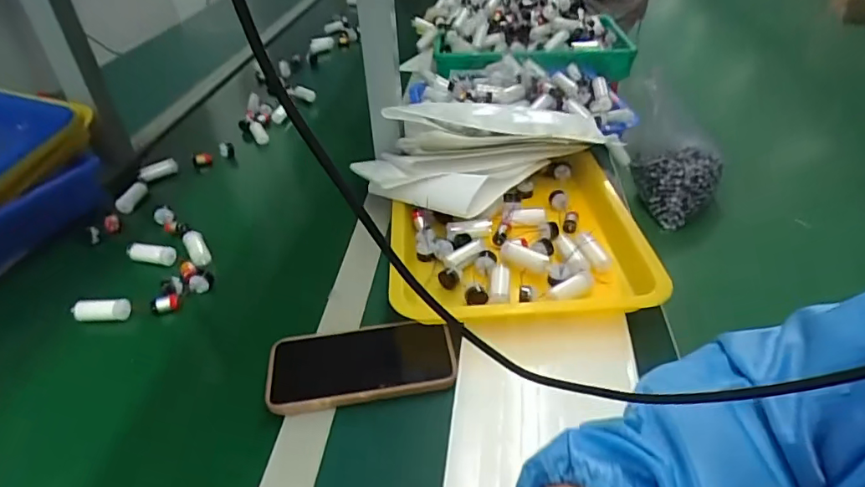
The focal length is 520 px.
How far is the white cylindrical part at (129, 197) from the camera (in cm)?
71.1
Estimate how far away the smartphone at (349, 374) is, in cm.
46.3
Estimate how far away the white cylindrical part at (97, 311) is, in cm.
54.2
